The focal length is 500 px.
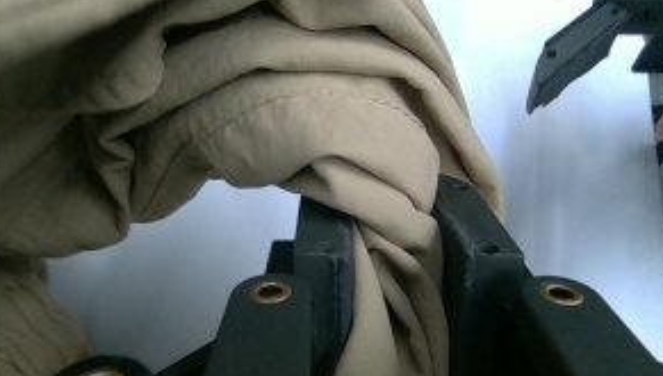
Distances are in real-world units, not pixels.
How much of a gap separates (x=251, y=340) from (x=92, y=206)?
67 millimetres

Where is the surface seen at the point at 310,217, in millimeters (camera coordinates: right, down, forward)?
(-4, 5, 92)

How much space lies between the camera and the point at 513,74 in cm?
31.7

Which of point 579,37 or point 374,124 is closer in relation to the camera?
point 374,124

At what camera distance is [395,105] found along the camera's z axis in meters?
0.094

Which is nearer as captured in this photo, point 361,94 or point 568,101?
point 361,94

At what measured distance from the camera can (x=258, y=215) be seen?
0.759ft

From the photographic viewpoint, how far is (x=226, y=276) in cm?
21.5

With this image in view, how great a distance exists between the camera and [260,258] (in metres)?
0.222

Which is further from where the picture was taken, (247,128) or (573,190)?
(573,190)

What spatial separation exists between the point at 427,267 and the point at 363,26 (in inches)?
1.85

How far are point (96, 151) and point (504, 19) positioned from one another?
1.034 feet

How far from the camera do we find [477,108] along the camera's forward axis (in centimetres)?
29.6

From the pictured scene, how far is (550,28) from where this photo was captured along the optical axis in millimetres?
347

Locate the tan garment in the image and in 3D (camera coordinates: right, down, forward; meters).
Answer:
(361, 185), at (0.005, 0.000, 0.088)

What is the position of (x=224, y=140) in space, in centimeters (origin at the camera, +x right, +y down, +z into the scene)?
(-1.9, -0.9, 9.0)

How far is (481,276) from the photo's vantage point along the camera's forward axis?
0.078m

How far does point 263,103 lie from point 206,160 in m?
0.016
